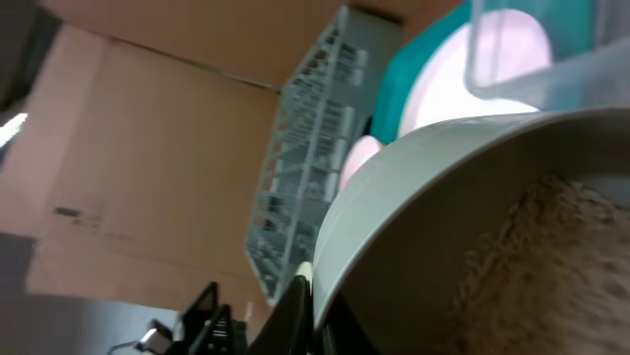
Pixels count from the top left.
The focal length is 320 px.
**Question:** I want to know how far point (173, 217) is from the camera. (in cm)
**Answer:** The depth is 104.1 centimetres.

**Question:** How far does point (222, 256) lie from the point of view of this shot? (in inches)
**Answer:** 42.8 inches.

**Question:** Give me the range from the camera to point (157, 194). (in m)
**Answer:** Depth: 1.026 metres.

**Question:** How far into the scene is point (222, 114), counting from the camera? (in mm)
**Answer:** Roughly 1105 millimetres.

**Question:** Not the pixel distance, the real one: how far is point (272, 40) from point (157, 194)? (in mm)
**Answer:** Straight line: 619 millimetres.

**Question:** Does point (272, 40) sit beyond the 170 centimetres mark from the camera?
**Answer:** No.

